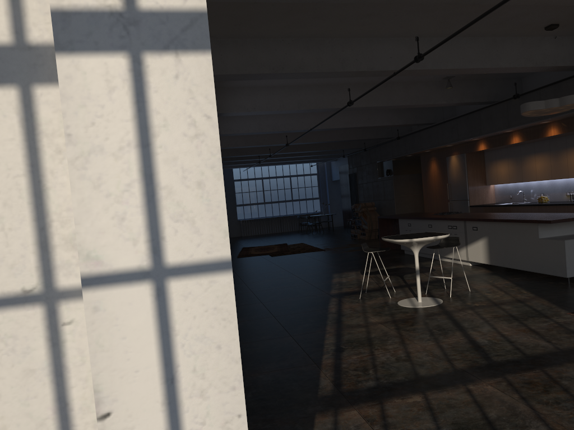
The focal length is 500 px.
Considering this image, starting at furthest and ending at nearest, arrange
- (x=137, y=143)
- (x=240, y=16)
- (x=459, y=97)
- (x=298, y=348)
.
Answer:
(x=459, y=97)
(x=240, y=16)
(x=298, y=348)
(x=137, y=143)

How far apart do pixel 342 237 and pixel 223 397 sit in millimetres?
18305

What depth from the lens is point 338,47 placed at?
7.49m

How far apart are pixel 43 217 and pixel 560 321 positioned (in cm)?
547

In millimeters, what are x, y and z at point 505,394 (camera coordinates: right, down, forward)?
(1473, 1257, 3695)

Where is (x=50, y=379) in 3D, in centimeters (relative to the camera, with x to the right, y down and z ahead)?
(-75, 45, 144)

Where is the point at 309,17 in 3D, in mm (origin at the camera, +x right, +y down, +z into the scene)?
(11, -2745, 6537)

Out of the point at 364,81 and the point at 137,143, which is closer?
the point at 137,143

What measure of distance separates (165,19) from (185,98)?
219 millimetres

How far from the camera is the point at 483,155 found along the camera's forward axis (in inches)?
524

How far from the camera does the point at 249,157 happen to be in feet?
67.3

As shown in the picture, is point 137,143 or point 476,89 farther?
point 476,89

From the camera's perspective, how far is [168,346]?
1.39m

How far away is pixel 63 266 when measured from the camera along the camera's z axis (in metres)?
1.44

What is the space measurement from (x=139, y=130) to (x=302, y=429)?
106 inches

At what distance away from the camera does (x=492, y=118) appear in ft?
36.6

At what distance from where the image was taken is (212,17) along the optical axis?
624 cm

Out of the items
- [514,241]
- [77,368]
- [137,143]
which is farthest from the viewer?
[514,241]

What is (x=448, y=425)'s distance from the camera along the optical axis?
10.8ft

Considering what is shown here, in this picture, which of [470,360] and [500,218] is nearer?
[470,360]

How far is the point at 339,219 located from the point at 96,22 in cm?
2575

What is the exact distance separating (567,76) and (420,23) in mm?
4907

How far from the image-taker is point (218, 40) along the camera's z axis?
23.1 feet
